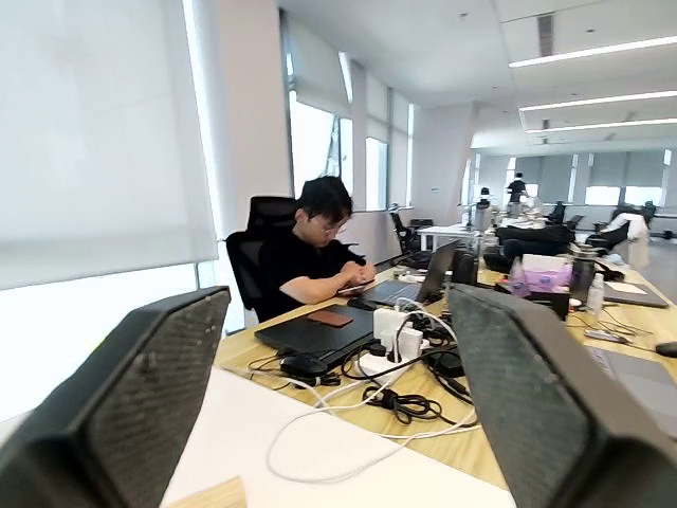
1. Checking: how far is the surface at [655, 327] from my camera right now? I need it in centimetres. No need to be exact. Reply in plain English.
Seen from the camera, the surface at [655, 327] lies at a depth of 100 cm.
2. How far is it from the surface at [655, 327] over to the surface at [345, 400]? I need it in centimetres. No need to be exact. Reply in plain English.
The 3D distance between the surface at [655, 327] and the surface at [345, 400] comes to 106 cm.
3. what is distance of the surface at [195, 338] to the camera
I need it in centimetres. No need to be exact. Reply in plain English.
Seen from the camera, the surface at [195, 338] lies at a depth of 8 cm.
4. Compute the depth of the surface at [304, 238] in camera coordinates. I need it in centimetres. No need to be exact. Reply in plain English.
The surface at [304, 238] appears at a camera distance of 127 cm.
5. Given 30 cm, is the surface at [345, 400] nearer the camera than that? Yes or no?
No.
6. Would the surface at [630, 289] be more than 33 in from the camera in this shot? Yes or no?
Yes.
